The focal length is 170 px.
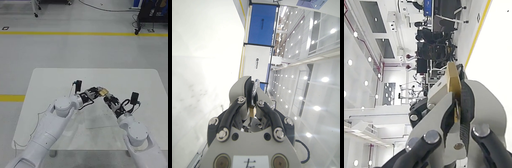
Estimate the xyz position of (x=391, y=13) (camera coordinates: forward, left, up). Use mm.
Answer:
(6470, 1340, 2632)

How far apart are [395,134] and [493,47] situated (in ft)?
23.497

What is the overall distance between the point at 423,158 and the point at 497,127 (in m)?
0.052

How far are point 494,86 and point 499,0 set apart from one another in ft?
0.766

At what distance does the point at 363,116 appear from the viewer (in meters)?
5.560

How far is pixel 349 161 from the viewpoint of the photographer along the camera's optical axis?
614.7 centimetres

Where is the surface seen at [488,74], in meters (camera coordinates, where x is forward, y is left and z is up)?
(0.505, -0.187, 0.031)

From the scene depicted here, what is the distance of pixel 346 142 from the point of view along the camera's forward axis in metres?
6.111

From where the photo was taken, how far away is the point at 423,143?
100mm

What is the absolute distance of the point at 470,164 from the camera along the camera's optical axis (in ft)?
0.352

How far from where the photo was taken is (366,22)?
22.597ft

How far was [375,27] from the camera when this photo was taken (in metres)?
7.147

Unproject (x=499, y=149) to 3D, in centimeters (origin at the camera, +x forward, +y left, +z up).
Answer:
(8.8, -4.0, -3.6)

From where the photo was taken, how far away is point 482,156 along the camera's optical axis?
9.4cm

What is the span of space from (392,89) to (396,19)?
2841 millimetres

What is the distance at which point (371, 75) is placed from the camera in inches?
294.17
